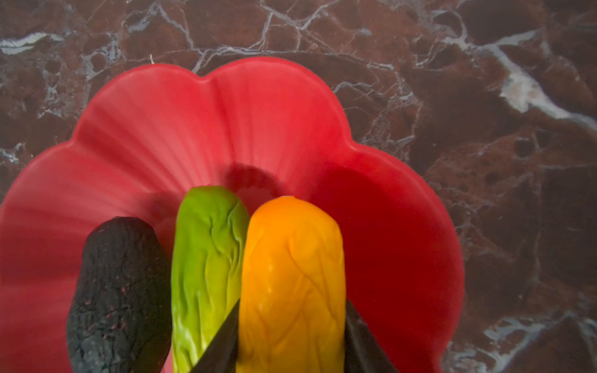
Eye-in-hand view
From the camera's angle, does the dark avocado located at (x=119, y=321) head right if it's pushed away from the yellow-orange fruit located at (x=293, y=290)? no
If this image were displayed normally, would the dark avocado show up on the right or left half? left
If the dark avocado and the yellow-orange fruit located at (x=293, y=290) swapped places, would the dark avocado look bigger to the camera afterward? yes
